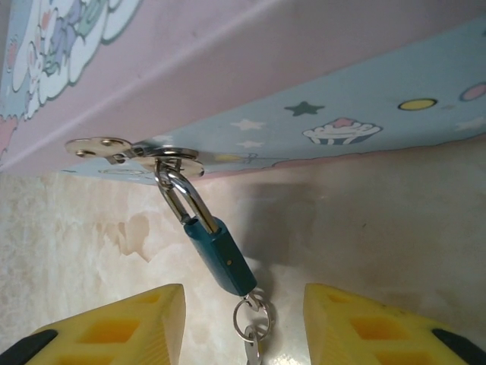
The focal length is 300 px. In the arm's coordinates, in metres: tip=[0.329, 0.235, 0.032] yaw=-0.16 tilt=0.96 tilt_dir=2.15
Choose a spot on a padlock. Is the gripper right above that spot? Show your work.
Padlock: pixel (224, 258)
Where the gripper would land: (284, 291)
Offset right in the picture ~ -0.005 m
Offset up in the picture ~ 0.012 m
Picture right, in the arm's axes = (cos(yaw), sin(yaw)) = (cos(-0.16), sin(-0.16)) = (0.987, -0.159)
Picture up, in the arm's axes = (-sin(yaw), cos(yaw)) = (0.159, 0.987)
Move = offset right * picture right + offset up * picture up = -0.005 * (0.987, -0.159) + 0.012 * (0.159, 0.987) = (-0.003, 0.013) m
Target = tip + move = (0.329, 0.235) + (-0.003, 0.013) = (0.326, 0.248) m
Length of the move = sqrt((-0.003)**2 + 0.013**2) = 0.013 m
Lined up (within 0.02 m)? 0.013 < 0.02, so yes
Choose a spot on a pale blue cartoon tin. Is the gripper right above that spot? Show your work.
Pale blue cartoon tin: pixel (357, 99)
Where the gripper would land: (284, 291)
Offset right in the picture ~ 0.049 m
Offset up in the picture ~ 0.041 m
Picture right, in the arm's axes = (cos(yaw), sin(yaw)) = (cos(-0.16), sin(-0.16)) = (0.987, -0.159)
Picture up, in the arm's axes = (-sin(yaw), cos(yaw)) = (0.159, 0.987)
Move = offset right * picture right + offset up * picture up = 0.049 * (0.987, -0.159) + 0.041 * (0.159, 0.987) = (0.055, 0.033) m
Target = tip + move = (0.329, 0.235) + (0.055, 0.033) = (0.384, 0.268) m
Length of the move = sqrt(0.055**2 + 0.033**2) = 0.064 m
Lined up (within 0.02 m)? 0.064 >= 0.02, so no
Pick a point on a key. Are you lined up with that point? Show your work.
Key: pixel (252, 353)
Where the gripper would land: (284, 291)
Offset right in the picture ~ -0.015 m
Offset up in the picture ~ -0.025 m
Picture right, in the arm's axes = (cos(yaw), sin(yaw)) = (cos(-0.16), sin(-0.16)) = (0.987, -0.159)
Picture up, in the arm's axes = (-sin(yaw), cos(yaw)) = (0.159, 0.987)
Move = offset right * picture right + offset up * picture up = -0.015 * (0.987, -0.159) + (-0.025) * (0.159, 0.987) = (-0.019, -0.022) m
Target = tip + move = (0.329, 0.235) + (-0.019, -0.022) = (0.310, 0.213) m
Length of the move = sqrt((-0.019)**2 + (-0.022)**2) = 0.029 m
Lined up (within 0.02 m)? 0.029 >= 0.02, so no
